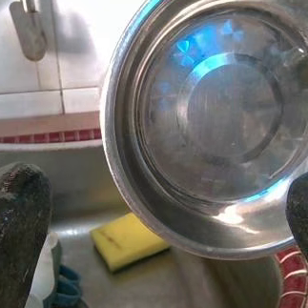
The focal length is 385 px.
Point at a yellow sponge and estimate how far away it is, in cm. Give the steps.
Pixel: (130, 242)
Opposite edges: (119, 217), (138, 260)
Span in pixels = sqrt((138 - 119)^2 + (260 - 217)^2) = 47 px
Real span: about 6.8 cm
Depth = focal length * real span / span in pixels = 385 * 6.8 / 47 = 55.7 cm
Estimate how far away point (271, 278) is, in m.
0.321
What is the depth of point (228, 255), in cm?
19.7
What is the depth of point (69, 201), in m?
0.537
